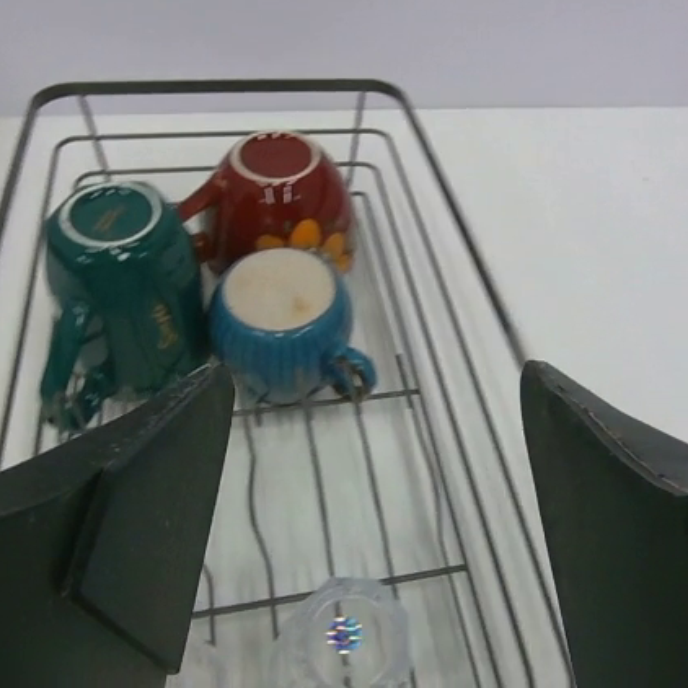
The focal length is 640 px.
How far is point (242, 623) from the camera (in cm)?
32.1
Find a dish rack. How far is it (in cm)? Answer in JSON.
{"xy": [392, 488], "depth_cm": 37.8}
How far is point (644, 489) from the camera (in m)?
0.08
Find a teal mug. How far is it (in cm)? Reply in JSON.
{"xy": [124, 279], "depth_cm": 30.7}
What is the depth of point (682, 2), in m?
0.60
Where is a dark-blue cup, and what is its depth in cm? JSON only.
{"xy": [281, 308], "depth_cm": 34.8}
